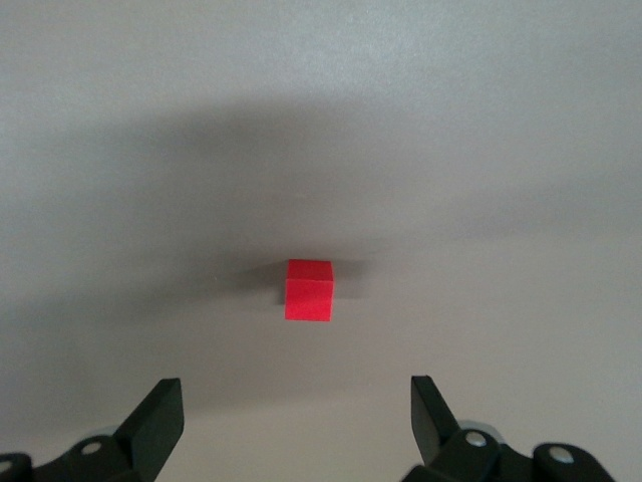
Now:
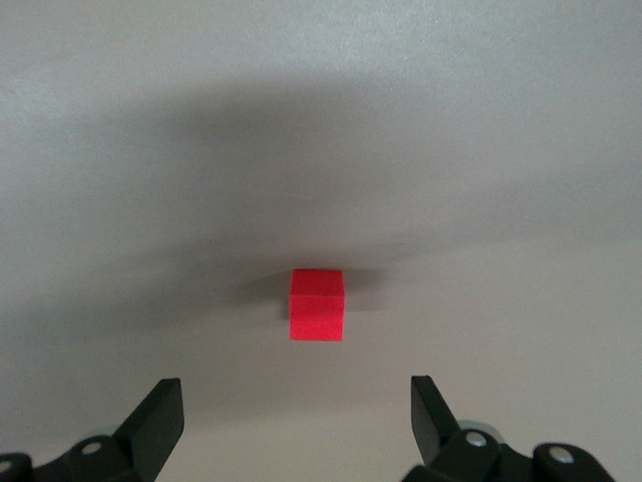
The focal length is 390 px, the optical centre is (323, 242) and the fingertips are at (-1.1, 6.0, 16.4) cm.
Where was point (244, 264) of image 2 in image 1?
[244, 254]
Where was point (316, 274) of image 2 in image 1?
[308, 264]
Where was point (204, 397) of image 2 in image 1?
[204, 381]
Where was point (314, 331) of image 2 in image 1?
[307, 312]
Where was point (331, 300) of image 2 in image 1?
[322, 285]
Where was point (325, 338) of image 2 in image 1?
[317, 319]
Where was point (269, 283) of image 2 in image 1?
[266, 271]
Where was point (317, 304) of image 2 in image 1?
[310, 288]
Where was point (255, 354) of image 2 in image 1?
[251, 337]
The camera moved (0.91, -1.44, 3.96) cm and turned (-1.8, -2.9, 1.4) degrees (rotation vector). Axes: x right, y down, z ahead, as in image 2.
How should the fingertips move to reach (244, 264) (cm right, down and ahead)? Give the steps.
Same point in image 1: (244, 254)
Lens distortion: small
Without the rotation = (244, 254) rotated by (1.8, 2.9, -1.4) degrees = (265, 243)
Disparity in x = 265 - 244 = 21 px
Pixels from centre = 265 - 323 = -58 px
Depth = (focal length × move right - pixels from centre × move ahead) / disparity = (390 × 0.91 - (-58) × 3.96) / 21 = (354.9 - (-229.68)) / 21 = 584.58 / 21 = 27.8 cm
Right of the camera = (x - centre x) × depth / focal length = (244 - 323) × 27.8 / 390 = -5.6 cm
Down from the camera = (y - centre y) × depth / focal length = (264 - 242) × 27.8 / 390 = 1.6 cm
Offset = (right, down, depth) - fingertips = (-5.6, 1.6, 27.8) - (-1.1, 6.0, 16.4) = (-4.5, -4.4, 11.4) cm
Between the fingers? no
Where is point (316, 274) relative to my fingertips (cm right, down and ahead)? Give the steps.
Same point in image 1: (308, 264)
Lens distortion: small
Without the rotation = (308, 264) rotated by (1.8, 2.9, -1.4) degrees = (328, 252)
Disparity in y = 252 - 274 = -22 px
Pixels from centre = 252 - 242 = 10 px
Depth = (focal length × move down - pixels from centre × move ahead) / disparity = (390 × (-1.44) - 10 × 3.96) / (-22) = (-561.6 - 39.6) / (-22) = -601.2 / (-22) = 27.3 cm
Right of the camera = (x - centre x) × depth / focal length = (316 - 323) × 27.3 / 390 = -0.5 cm
Down from the camera = (y - centre y) × depth / focal length = (274 - 242) × 27.3 / 390 = 2.2 cm
Offset = (right, down, depth) - fingertips = (-0.5, 2.2, 27.3) - (-1.1, 6.0, 16.4) = (0.6, -3.8, 10.9) cm
Between the fingers? no
